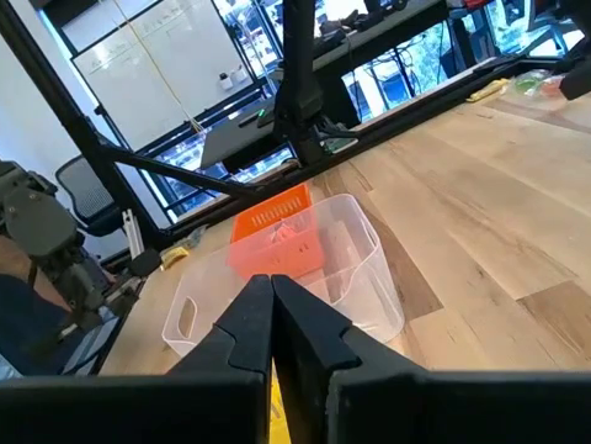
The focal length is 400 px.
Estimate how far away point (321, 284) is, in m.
0.429
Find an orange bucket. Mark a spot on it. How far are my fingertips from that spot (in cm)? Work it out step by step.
Where the fingertips would meet: at (278, 292), depth: about 10.9 cm
Orange bucket: at (286, 252), depth: about 44.2 cm
Ahead = object depth - fingertip depth = 44.2 - 10.9 = 33.3 cm
Right of the fingertips: about 4.1 cm
Down from the fingertips: about 1.3 cm
Distance = sqrt(ahead^2 + right^2 + down^2) = sqrt(33.3^2 + 4.1^2 + 1.3^2) = 33.6 cm
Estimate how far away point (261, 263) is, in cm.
45.0
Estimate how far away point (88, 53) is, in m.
3.129
